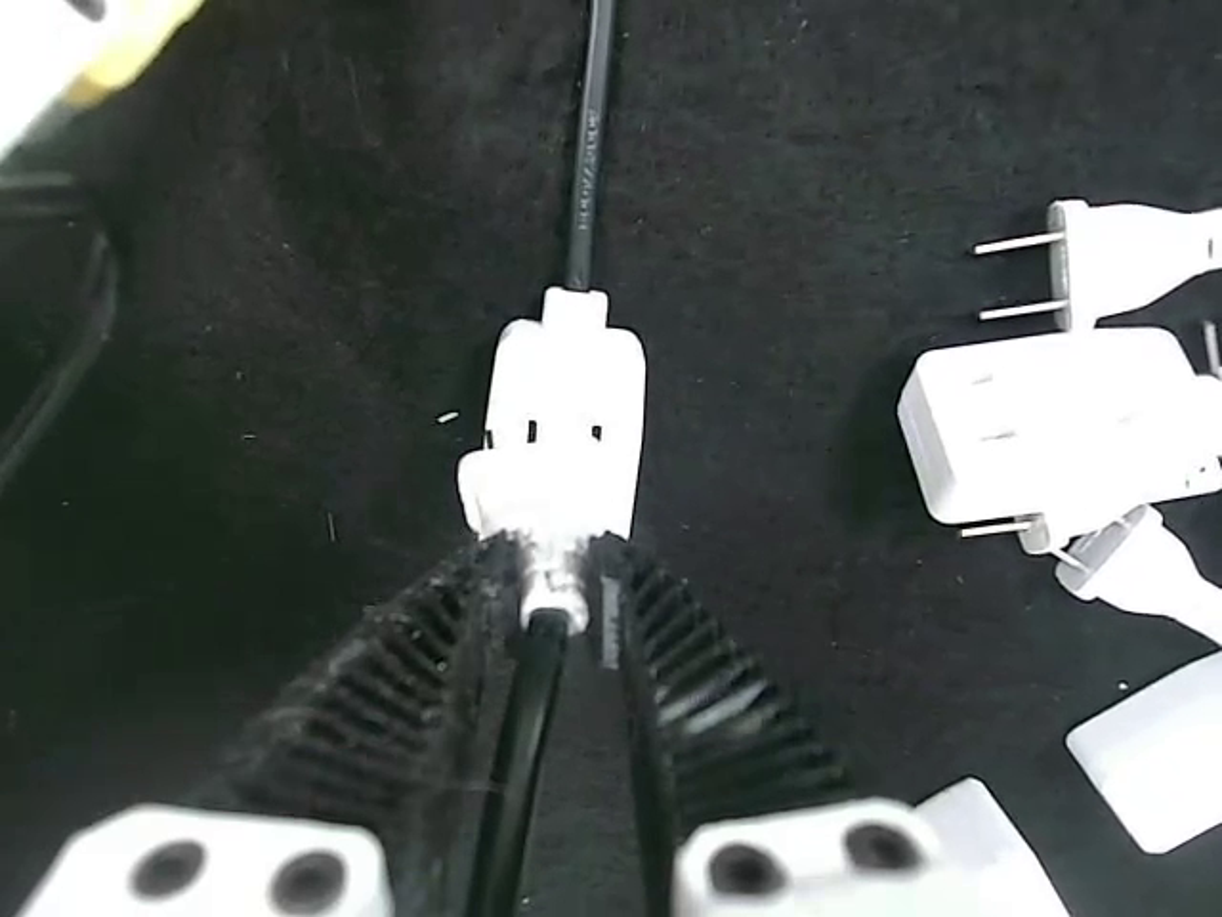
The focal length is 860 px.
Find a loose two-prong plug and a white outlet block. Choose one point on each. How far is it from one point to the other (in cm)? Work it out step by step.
Loose two-prong plug: pixel (1117, 258), depth ≈ 15.6 cm
White outlet block: pixel (1041, 428), depth ≈ 15.4 cm
Gap in the image plane ≈ 3.4 cm
Depth gap = 15.6 - 15.4 = 0.2 cm
Straight-line distance = sqrt(gap in the image plane^2 + depth gap^2) = sqrt(3.4^2 + 0.2^2) = 3.4 cm
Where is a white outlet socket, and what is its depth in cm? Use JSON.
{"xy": [564, 421], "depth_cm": 15.4}
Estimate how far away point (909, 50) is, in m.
0.15
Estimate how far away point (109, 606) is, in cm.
19.2
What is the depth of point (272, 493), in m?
0.18
